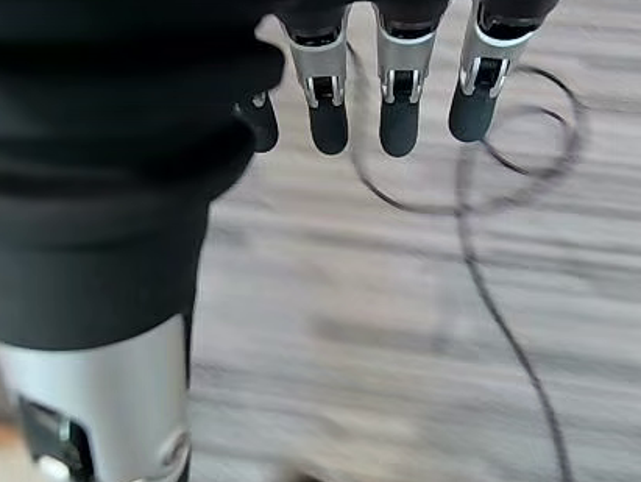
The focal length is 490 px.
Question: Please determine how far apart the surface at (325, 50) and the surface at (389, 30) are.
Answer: roughly 0.024 m

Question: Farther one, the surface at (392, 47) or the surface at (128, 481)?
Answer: The surface at (392, 47) is the more distant one.

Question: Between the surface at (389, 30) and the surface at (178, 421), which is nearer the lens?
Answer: The closer one is the surface at (178, 421).

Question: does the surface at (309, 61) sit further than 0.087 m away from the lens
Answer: yes

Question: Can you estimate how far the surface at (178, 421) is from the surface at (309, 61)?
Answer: I'd say 0.110 m.

